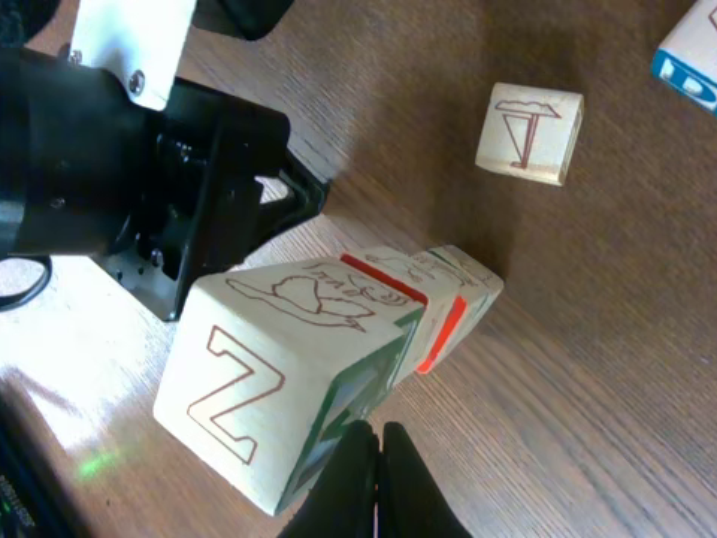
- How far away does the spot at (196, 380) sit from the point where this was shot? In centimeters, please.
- Maybe 9.4 centimetres.
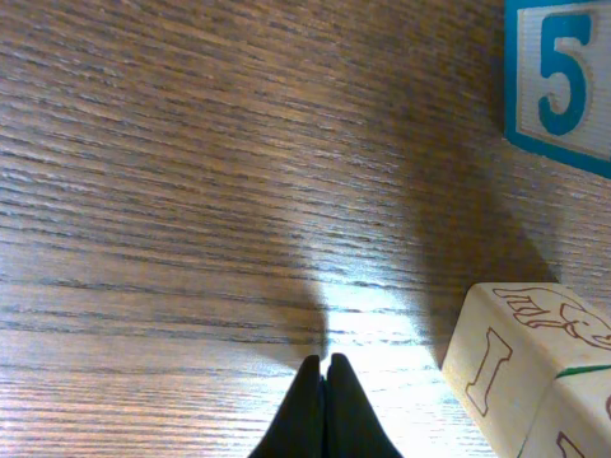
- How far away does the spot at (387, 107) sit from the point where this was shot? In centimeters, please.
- Maybe 7.9 centimetres.
